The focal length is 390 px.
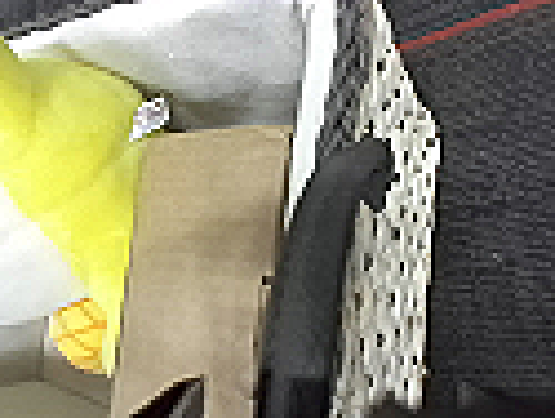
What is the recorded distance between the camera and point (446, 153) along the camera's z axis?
27.1 cm

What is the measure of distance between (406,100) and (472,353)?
0.16m

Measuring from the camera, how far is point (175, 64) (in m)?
0.20

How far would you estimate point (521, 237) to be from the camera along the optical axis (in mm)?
242

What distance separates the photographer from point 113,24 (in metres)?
0.18

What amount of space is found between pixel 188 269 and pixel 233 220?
0.094ft

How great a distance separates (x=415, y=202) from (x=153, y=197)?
141 millimetres

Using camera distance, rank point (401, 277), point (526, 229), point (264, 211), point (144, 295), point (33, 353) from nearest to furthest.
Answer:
point (264, 211) < point (144, 295) < point (401, 277) < point (526, 229) < point (33, 353)

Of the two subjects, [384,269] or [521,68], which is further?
[521,68]

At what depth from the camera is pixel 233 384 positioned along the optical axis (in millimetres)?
137

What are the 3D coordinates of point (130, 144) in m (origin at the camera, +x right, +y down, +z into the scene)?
(-0.074, -0.033, 0.195)

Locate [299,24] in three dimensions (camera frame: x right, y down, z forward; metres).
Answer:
(0.009, -0.076, 0.160)

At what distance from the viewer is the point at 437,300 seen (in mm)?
258

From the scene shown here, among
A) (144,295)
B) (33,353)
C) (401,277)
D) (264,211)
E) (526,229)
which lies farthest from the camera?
(33,353)

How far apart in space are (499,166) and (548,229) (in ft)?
0.15

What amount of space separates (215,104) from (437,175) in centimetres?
15.8

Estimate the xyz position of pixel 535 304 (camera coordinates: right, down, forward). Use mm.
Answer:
(152, 57, 233)

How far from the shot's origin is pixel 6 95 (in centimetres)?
14.8

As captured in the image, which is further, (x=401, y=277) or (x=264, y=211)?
(x=401, y=277)

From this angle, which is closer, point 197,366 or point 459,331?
point 197,366

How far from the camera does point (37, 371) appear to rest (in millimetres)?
394

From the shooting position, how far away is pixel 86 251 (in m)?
0.19

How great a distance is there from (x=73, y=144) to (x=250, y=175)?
85 mm
